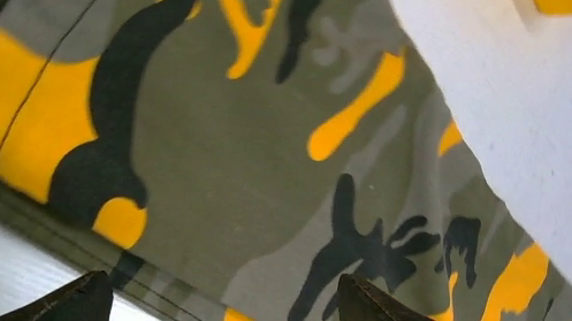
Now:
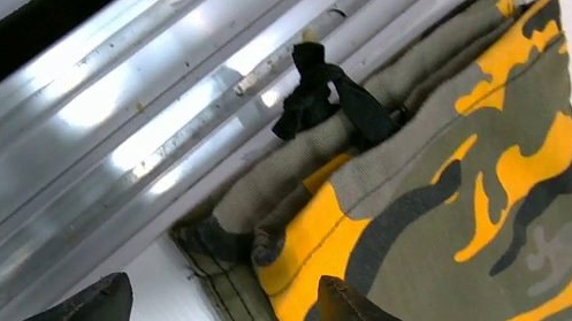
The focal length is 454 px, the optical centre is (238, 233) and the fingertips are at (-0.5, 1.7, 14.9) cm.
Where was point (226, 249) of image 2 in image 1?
out of view
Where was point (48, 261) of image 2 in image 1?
out of view
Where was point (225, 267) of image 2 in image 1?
out of view
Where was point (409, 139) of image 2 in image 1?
out of view
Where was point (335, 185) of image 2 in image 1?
[8, 29]
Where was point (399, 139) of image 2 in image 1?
out of view
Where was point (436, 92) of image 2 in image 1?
out of view
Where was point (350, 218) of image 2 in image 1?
[60, 62]
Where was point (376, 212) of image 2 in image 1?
[98, 50]
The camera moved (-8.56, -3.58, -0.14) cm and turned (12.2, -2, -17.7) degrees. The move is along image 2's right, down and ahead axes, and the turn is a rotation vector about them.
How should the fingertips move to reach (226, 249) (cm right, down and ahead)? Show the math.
In image 1: out of view, so can't triangulate
Depth by eye ≈ 15.6 cm
Right of the camera = (x - centre x) * depth / focal length = (226 - 238) * 15.6 / 454 = -0.4 cm
Down from the camera = (y - centre y) * depth / focal length = (249 - 233) * 15.6 / 454 = 0.5 cm
From the fingertips = (right, down, depth) - fingertips = (-0.4, 0.5, 15.6) - (-0.5, 1.7, 14.9) = (0.1, -1.2, 0.7) cm
Between the fingers? maybe
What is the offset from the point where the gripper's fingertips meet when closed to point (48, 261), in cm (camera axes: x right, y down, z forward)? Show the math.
In image 1: out of view, so can't triangulate
Depth by eye ≈ 15.7 cm
Right of the camera = (x - centre x) * depth / focal length = (48 - 238) * 15.7 / 454 = -6.6 cm
Down from the camera = (y - centre y) * depth / focal length = (261 - 233) * 15.7 / 454 = 1.0 cm
From the fingertips = (right, down, depth) - fingertips = (-6.6, 1.0, 15.7) - (-0.5, 1.7, 14.9) = (-6.1, -0.7, 0.8) cm
Between the fingers? no
